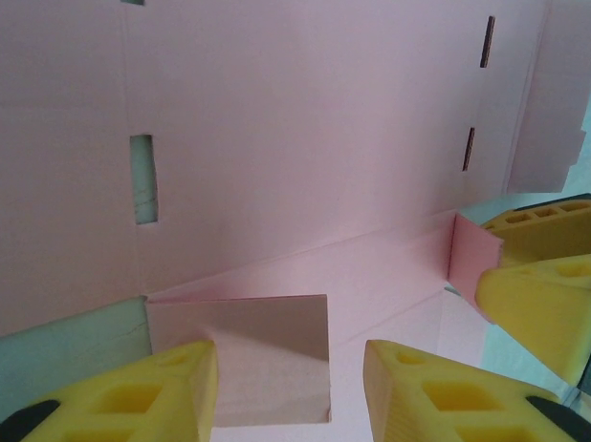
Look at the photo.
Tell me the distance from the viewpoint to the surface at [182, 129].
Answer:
8.7 centimeters
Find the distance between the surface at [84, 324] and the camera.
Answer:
8.2 centimeters
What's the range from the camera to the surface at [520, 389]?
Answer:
6.6 centimeters
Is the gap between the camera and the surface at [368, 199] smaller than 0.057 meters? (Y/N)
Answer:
N
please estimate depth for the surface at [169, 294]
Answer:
9.4 centimeters
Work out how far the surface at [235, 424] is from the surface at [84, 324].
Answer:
4.4 centimeters
